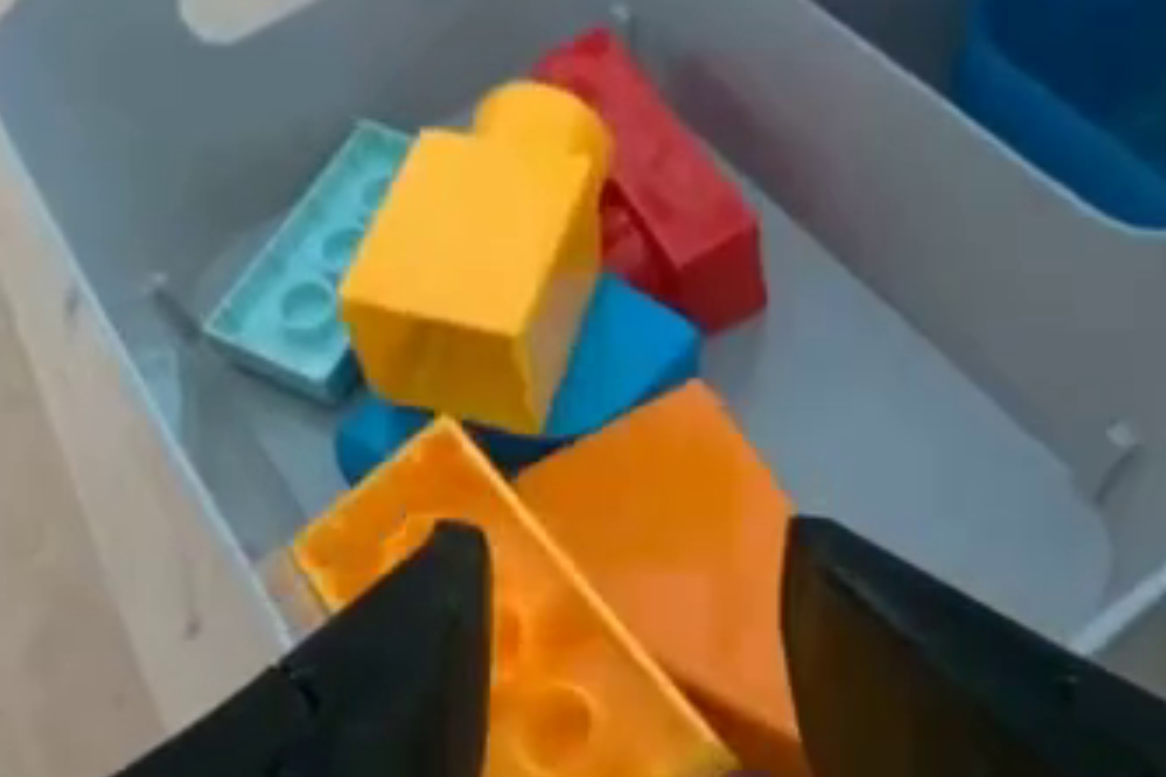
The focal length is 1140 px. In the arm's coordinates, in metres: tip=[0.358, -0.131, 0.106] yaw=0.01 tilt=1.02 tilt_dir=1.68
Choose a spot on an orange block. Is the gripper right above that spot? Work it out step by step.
Orange block: at (681, 593)
Going straight down, the gripper lands at: (666, 749)
Offset right in the picture ~ 0.003 m
Offset up in the picture ~ 0.027 m
Picture right, in the arm's axes = (cos(yaw), sin(yaw)) = (cos(0.01), sin(0.01)) = (1.000, 0.010)
Picture up, in the arm's axes = (-sin(yaw), cos(yaw)) = (-0.010, 1.000)
Move = offset right * picture right + offset up * picture up = 0.003 * (1.000, 0.010) + 0.027 * (-0.010, 1.000) = (0.003, 0.027) m
New position = tip + move = (0.358, -0.131) + (0.003, 0.027) = (0.361, -0.104) m
Length of the move = sqrt(0.003**2 + 0.027**2) = 0.027 m
Lined up (within 0.02 m)? 0.027 >= 0.02, so no
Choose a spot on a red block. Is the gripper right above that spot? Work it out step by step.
Red block: at (663, 194)
Going straight down, the gripper lands at: (666, 749)
Offset right in the picture ~ 0.007 m
Offset up in the picture ~ 0.108 m
Picture right, in the arm's axes = (cos(yaw), sin(yaw)) = (cos(0.01), sin(0.01)) = (1.000, 0.010)
Picture up, in the arm's axes = (-sin(yaw), cos(yaw)) = (-0.010, 1.000)
Move = offset right * picture right + offset up * picture up = 0.007 * (1.000, 0.010) + 0.108 * (-0.010, 1.000) = (0.006, 0.108) m
New position = tip + move = (0.358, -0.131) + (0.006, 0.108) = (0.364, -0.023) m
Length of the move = sqrt(0.006**2 + 0.108**2) = 0.108 m
Lined up (within 0.02 m)? 0.108 >= 0.02, so no
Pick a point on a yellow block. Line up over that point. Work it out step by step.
Yellow block: at (470, 264)
Going straight down, the gripper lands at: (666, 749)
Offset right in the picture ~ -0.023 m
Offset up in the picture ~ 0.068 m
Picture right, in the arm's axes = (cos(yaw), sin(yaw)) = (cos(0.01), sin(0.01)) = (1.000, 0.010)
Picture up, in the arm's axes = (-sin(yaw), cos(yaw)) = (-0.010, 1.000)
Move = offset right * picture right + offset up * picture up = -0.023 * (1.000, 0.010) + 0.068 * (-0.010, 1.000) = (-0.024, 0.068) m
New position = tip + move = (0.358, -0.131) + (-0.024, 0.068) = (0.334, -0.063) m
Length of the move = sqrt((-0.024)**2 + 0.068**2) = 0.072 m
Lined up to begin with (within 0.02 m)? 0.072 >= 0.02, so no
